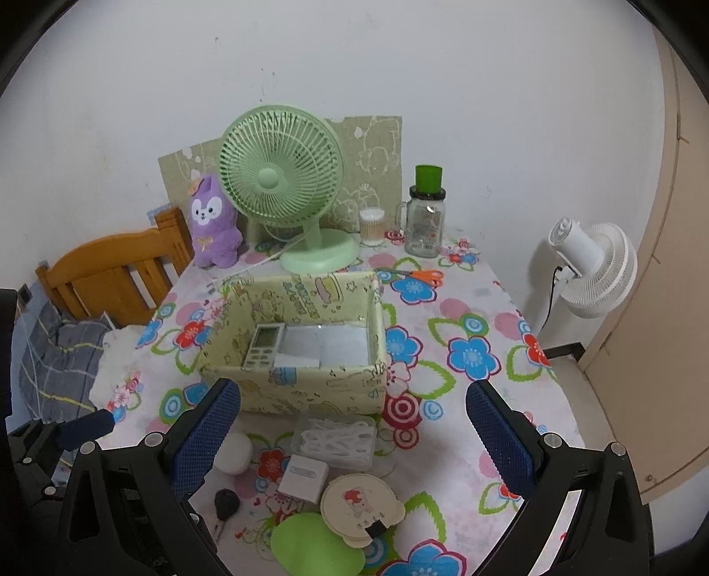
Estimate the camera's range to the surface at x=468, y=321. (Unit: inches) 15.9 in
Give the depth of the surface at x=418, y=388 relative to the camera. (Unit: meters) 0.323 m
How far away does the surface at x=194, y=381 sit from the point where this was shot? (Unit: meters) 0.345 m
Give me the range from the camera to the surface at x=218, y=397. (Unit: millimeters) 89 mm
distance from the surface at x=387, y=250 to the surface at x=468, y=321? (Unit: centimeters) 25.0 cm
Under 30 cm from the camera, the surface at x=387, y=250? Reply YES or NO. NO
